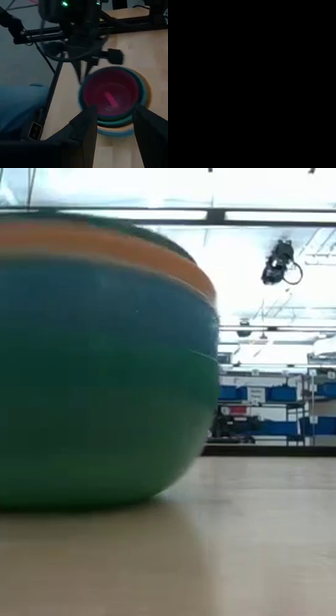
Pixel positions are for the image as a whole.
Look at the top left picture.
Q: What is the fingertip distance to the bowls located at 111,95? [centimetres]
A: 25.8
